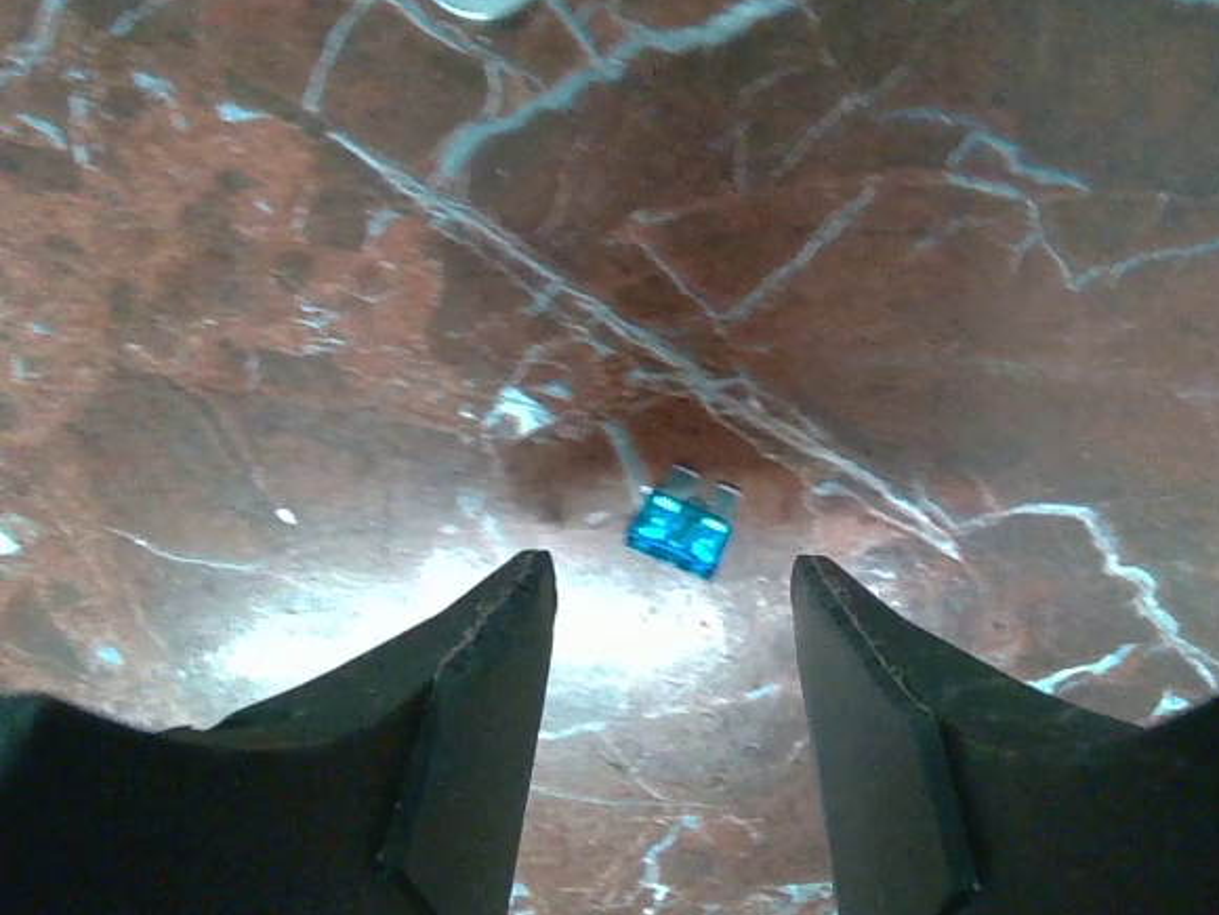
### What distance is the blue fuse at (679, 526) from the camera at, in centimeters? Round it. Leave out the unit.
16

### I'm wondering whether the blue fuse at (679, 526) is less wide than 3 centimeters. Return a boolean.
True

